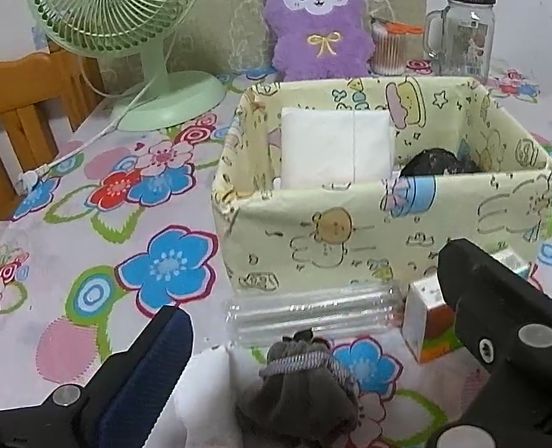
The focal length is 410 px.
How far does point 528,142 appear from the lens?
0.715ft

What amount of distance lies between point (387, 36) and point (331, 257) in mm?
444

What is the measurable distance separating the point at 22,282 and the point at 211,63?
0.47 metres

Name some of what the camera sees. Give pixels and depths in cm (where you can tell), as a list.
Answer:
- grey drawstring pouch (297, 395): 18.8 cm
- rolled white sock (211, 435): 19.2 cm
- clear plastic tube (314, 316)

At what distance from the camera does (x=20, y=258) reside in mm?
342

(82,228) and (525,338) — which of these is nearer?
(525,338)

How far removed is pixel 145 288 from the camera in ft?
0.99

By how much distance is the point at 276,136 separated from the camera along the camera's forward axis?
0.34 metres

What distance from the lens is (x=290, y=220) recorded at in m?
0.21

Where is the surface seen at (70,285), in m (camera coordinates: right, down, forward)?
(-0.174, 0.053, 0.311)

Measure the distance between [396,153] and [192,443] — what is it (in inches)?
10.96

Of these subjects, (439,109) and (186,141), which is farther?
(186,141)

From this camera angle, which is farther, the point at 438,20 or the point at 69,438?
the point at 438,20

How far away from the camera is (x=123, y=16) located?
0.39 m

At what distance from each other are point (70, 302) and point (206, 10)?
0.50 meters

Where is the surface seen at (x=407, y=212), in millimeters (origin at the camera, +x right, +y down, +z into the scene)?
(68, -5, 204)

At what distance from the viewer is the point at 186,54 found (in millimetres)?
633

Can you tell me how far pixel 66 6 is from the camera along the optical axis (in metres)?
0.37
